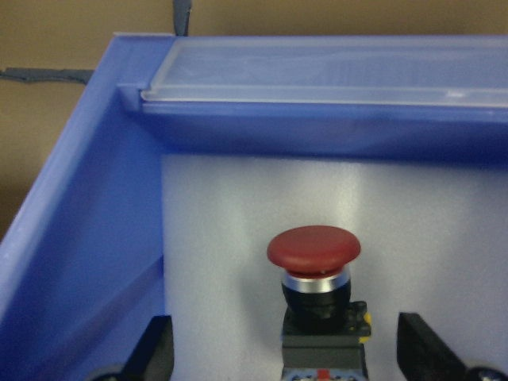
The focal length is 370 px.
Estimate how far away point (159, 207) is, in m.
0.202
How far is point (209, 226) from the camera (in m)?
0.206
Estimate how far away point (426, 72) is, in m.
0.146
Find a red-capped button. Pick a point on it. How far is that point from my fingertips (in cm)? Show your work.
Where the fingertips would meet: pixel (282, 323), depth ≈ 16.0 cm
Red-capped button: pixel (316, 250), depth ≈ 16.7 cm
Ahead = object depth − fingertip depth = 16.7 − 16.0 = 0.7 cm
Right of the fingertips ≈ 1.6 cm
Down from the fingertips ≈ -3.1 cm
Straight-line distance = √(ahead² + right² + down²) = √(0.7² + 1.6² + (-3.1)²) = 3.6 cm
